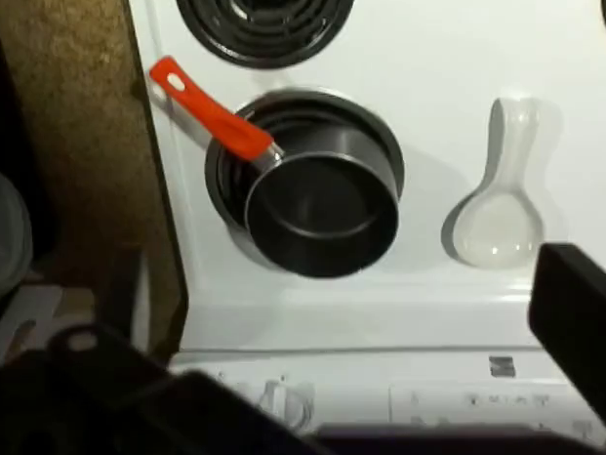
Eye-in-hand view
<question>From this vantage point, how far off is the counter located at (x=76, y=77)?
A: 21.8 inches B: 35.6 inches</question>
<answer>B</answer>
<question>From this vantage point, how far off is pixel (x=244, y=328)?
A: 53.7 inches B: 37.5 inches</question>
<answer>B</answer>
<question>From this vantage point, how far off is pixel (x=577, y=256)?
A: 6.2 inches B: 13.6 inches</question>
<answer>A</answer>
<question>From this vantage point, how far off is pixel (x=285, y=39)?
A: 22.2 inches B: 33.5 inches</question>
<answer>B</answer>
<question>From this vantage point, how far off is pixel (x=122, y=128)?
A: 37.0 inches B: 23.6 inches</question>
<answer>A</answer>
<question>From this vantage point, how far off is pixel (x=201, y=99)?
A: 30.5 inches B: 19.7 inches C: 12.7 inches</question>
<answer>A</answer>
